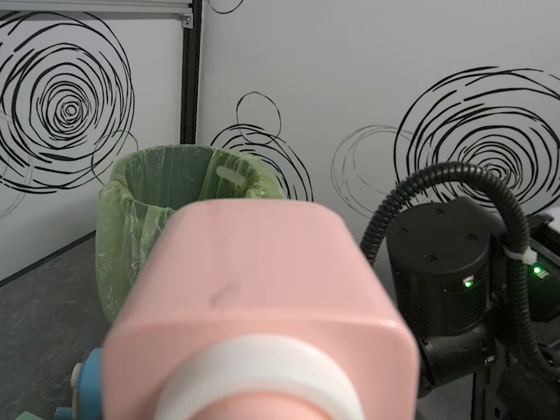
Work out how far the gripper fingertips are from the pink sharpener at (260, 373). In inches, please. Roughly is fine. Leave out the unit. 2
